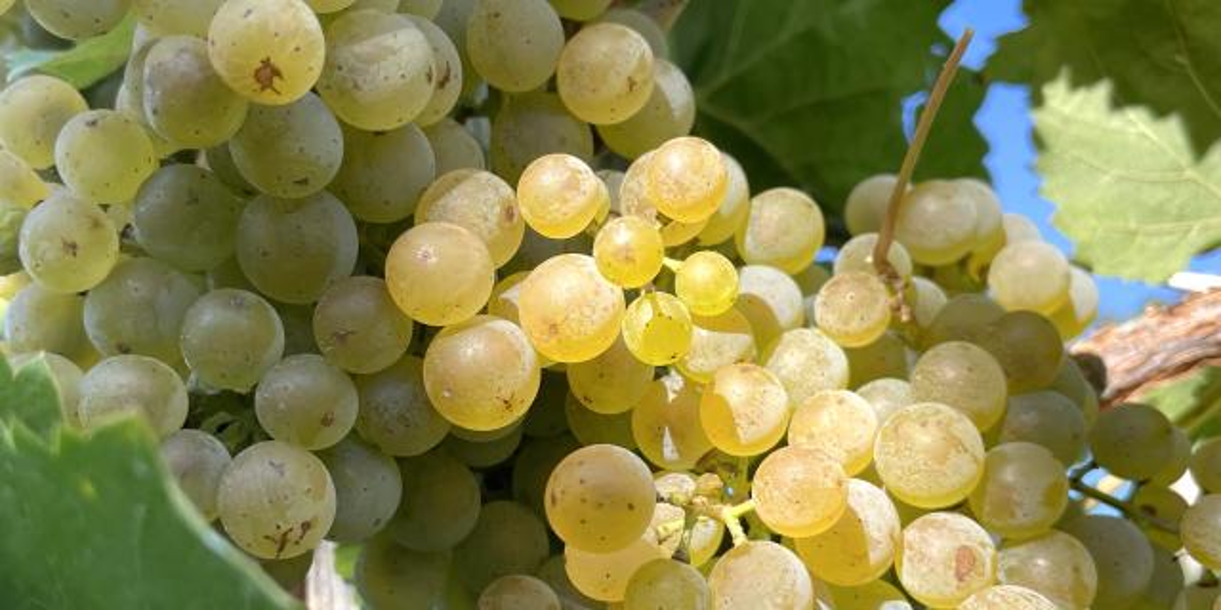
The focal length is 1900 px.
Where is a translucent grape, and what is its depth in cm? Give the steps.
Location: (277, 500)
Edge pixels: (233, 458), (321, 540)
Size in pixels = sqrt((321 - 233)**2 + (540 - 458)**2) = 120 px
True size ~ 1.4 cm
Depth = focal length * true size / size in pixels = 1900 * 1.4 / 120 = 22.2 cm
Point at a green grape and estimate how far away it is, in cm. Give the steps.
Location: (296, 246)
Edge pixels: (237, 250), (355, 241)
Size in pixels = sqrt((355 - 237)**2 + (250 - 241)**2) = 118 px
True size ~ 1.5 cm
Depth = focal length * true size / size in pixels = 1900 * 1.5 / 118 = 24.2 cm
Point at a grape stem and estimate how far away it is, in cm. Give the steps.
Location: (905, 174)
Edge pixels: (901, 319), (962, 33)
Size in pixels = sqrt((962 - 901)**2 + (319 - 33)**2) = 292 px
True size ~ 4.2 cm
Depth = focal length * true size / size in pixels = 1900 * 4.2 / 292 = 27.3 cm
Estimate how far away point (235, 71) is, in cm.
21.7
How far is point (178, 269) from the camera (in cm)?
24.4
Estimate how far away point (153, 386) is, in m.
0.23
